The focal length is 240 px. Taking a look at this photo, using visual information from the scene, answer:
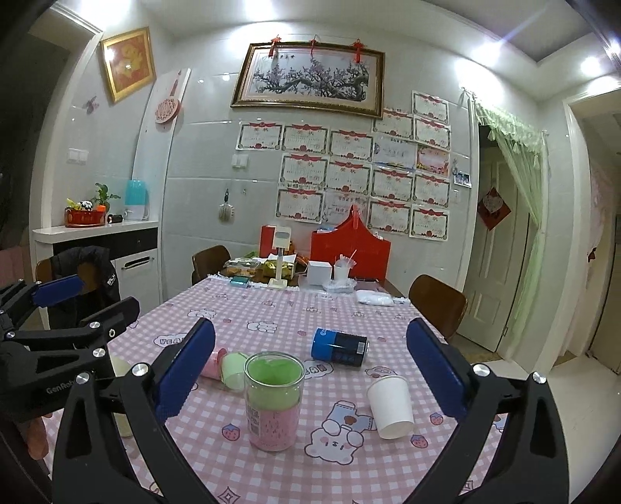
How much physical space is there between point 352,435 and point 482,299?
2333 mm

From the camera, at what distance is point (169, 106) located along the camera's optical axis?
1248 mm

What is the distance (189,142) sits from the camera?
1363 mm

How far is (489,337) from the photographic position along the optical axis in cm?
176.0

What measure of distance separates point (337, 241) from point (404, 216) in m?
0.499

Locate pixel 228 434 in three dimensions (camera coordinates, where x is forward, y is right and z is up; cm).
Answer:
(24.8, -11.4, -25.4)

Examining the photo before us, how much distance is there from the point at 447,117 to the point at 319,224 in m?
1.182

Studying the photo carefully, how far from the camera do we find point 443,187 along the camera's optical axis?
1337mm

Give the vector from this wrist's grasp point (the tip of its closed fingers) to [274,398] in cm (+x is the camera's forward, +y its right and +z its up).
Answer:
(8.5, -3.8, -11.6)

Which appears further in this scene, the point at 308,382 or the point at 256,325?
the point at 256,325

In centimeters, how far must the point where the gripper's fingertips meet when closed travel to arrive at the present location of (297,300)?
70.4

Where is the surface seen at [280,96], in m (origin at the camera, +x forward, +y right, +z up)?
(1.284, -0.184, 0.990)

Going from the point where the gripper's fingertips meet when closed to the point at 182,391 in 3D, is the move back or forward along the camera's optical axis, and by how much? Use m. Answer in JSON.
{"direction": "back", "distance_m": 0.056}

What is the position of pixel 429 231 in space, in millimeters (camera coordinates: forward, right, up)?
(1385, 755, 135)

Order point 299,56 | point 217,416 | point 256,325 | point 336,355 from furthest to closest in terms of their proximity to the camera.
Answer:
point 299,56 > point 256,325 > point 336,355 > point 217,416

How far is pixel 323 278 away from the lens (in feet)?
3.368

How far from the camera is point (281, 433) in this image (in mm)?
227

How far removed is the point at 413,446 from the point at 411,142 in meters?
1.529

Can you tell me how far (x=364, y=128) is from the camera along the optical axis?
1309 mm

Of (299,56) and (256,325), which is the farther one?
(299,56)

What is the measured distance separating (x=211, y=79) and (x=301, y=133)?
0.837 m

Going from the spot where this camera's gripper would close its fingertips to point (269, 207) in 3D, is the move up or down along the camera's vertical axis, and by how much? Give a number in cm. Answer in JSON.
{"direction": "up", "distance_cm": 30.9}

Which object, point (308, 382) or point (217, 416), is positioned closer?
point (217, 416)

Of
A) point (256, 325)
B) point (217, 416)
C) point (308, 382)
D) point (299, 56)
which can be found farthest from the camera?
point (299, 56)

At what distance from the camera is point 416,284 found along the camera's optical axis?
3.679ft

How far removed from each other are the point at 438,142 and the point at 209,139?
59.33 inches

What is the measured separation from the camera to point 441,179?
52.33 inches
